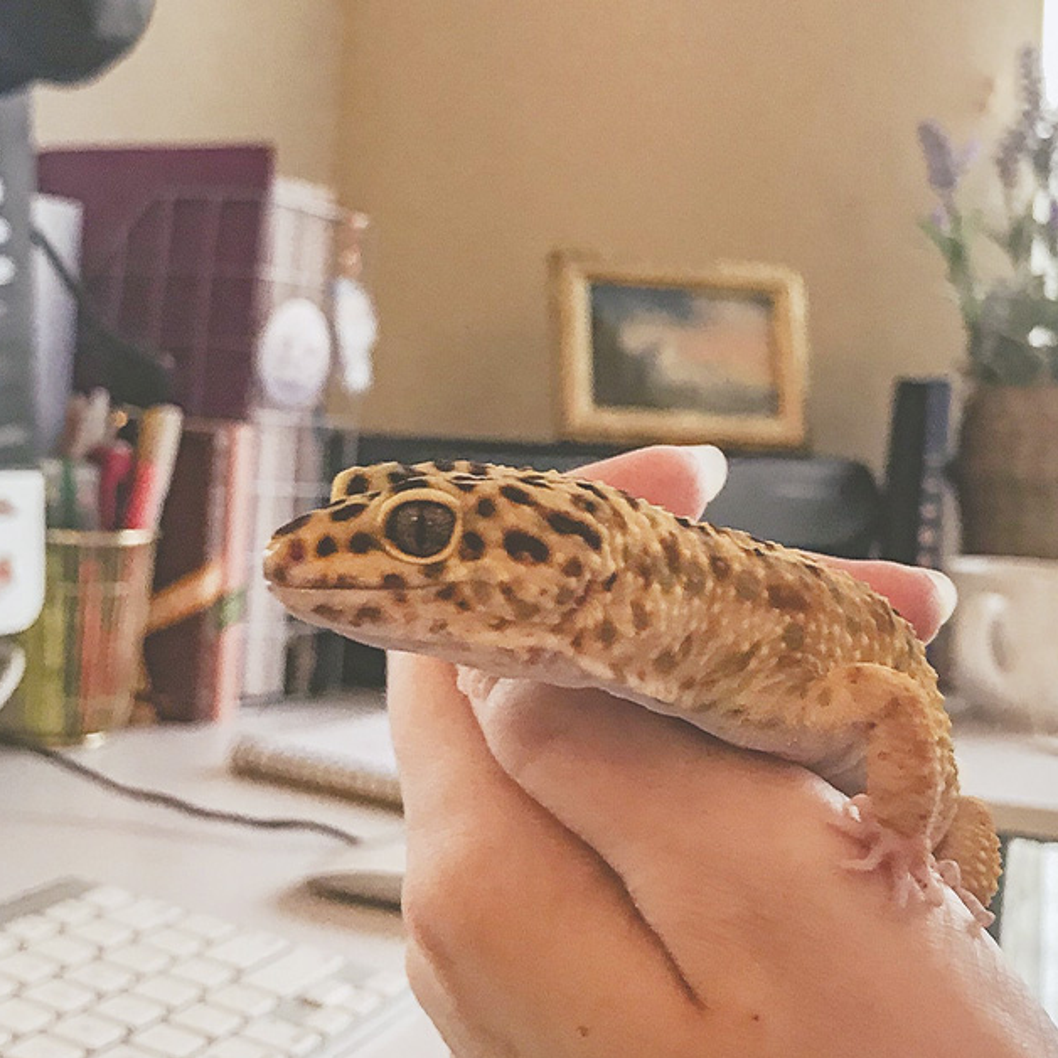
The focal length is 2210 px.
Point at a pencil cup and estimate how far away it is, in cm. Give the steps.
Location: (85, 639)
Opposite edges: (51, 743), (118, 531)
Apparent size = √((118 − 51)² + (743 − 531)²) = 222 px
Physical size ≈ 10.2 cm
Depth = focal length × physical size ÷ apparent size = 2210 × 10.2 ÷ 222 = 101.5 cm
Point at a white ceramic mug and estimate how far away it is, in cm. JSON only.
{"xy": [1057, 641], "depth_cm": 108.6}
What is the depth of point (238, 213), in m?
1.093
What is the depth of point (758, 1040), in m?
0.614
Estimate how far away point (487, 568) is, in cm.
59.0
